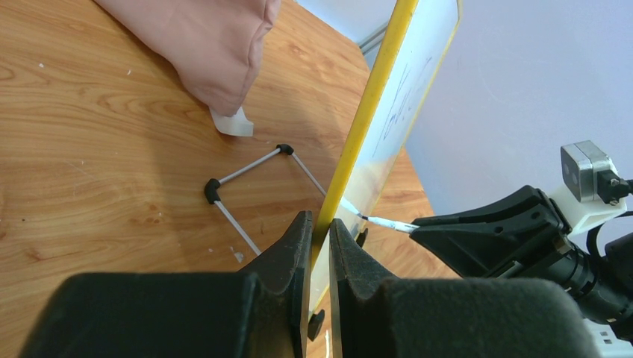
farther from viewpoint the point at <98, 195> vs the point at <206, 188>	The point at <206, 188>
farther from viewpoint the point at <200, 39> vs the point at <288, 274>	The point at <200, 39>
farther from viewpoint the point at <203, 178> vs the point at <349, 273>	The point at <203, 178>
